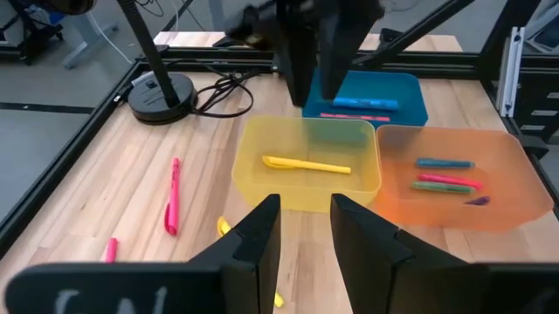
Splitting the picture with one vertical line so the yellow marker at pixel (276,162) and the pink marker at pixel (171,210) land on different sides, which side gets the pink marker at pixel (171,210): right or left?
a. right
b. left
b.
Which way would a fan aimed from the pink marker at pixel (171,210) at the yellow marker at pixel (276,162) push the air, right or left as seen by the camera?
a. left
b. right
b.
